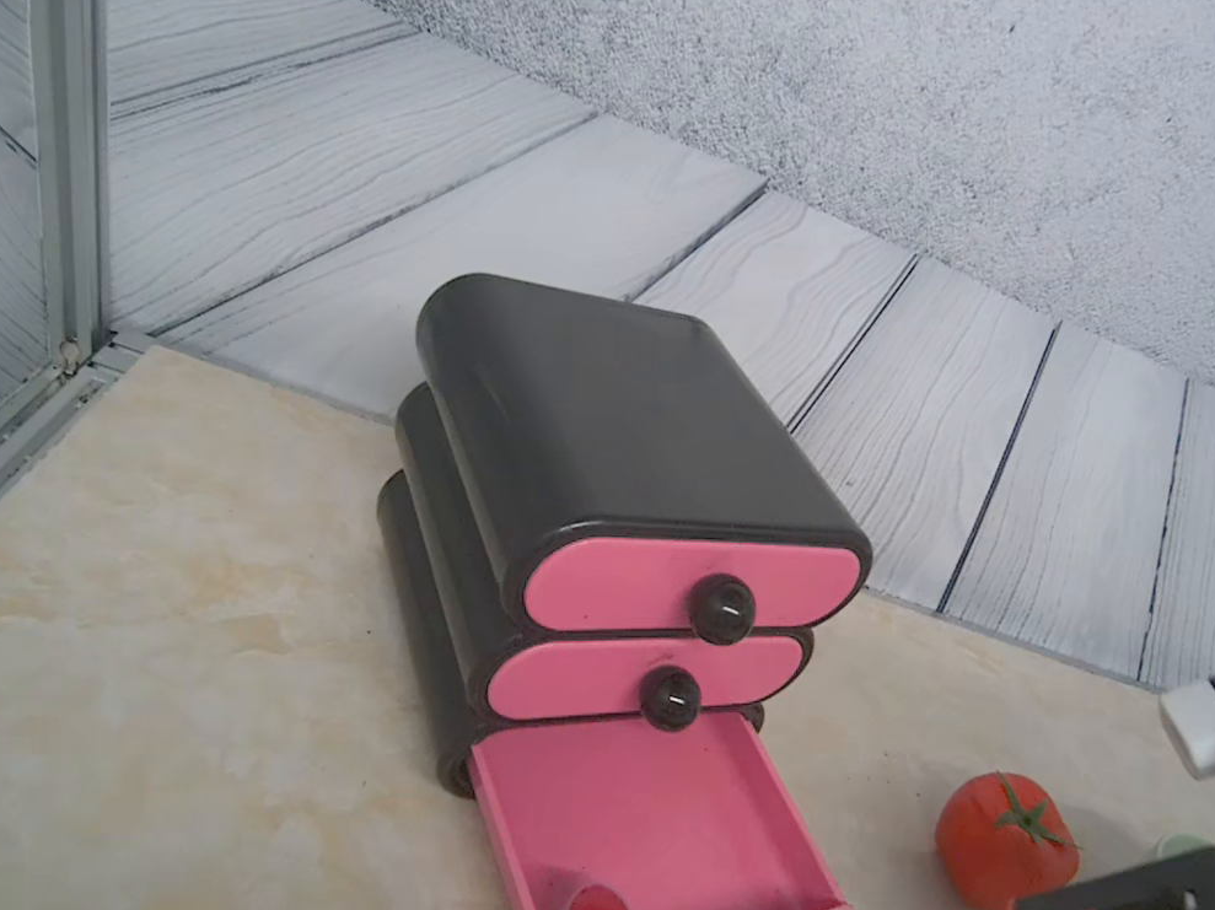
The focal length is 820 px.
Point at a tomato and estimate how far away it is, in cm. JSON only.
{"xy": [1003, 838], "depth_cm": 46.5}
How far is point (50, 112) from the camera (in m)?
0.499
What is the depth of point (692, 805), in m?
0.435
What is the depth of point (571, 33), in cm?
50.7
